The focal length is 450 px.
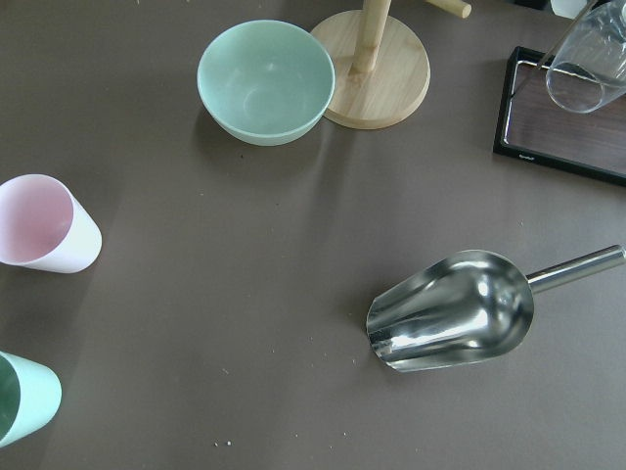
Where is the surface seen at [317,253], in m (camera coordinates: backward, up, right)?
(-0.452, -0.020, 0.003)

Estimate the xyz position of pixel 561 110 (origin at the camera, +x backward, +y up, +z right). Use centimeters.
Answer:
(-50.9, 13.9, 27.9)

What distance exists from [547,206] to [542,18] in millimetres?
248

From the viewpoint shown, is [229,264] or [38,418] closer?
[38,418]

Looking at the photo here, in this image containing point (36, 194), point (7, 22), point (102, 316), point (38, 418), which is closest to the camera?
point (38, 418)

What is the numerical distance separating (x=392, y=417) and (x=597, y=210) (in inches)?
12.09

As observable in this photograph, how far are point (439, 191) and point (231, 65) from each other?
25.7 centimetres

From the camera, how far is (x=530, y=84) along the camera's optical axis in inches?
20.29

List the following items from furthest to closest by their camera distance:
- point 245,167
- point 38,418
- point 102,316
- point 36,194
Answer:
1. point 245,167
2. point 102,316
3. point 36,194
4. point 38,418

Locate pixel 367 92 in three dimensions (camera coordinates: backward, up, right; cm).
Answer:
(-49.6, 15.4, 5.8)

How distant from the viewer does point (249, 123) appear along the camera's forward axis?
1.569 ft

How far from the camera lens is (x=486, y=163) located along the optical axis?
1.608ft

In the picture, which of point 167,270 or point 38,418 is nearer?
point 38,418

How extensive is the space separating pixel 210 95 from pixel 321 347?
27.0 centimetres

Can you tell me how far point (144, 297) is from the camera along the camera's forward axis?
0.431 m

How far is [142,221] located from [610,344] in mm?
476

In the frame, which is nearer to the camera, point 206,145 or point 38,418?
point 38,418

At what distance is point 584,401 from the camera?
0.422 meters

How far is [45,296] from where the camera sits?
42.7 cm

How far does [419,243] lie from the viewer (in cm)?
46.0

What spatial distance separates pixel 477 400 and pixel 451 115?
30.0 centimetres

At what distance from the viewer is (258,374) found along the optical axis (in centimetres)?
41.5

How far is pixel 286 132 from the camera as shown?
1.390ft
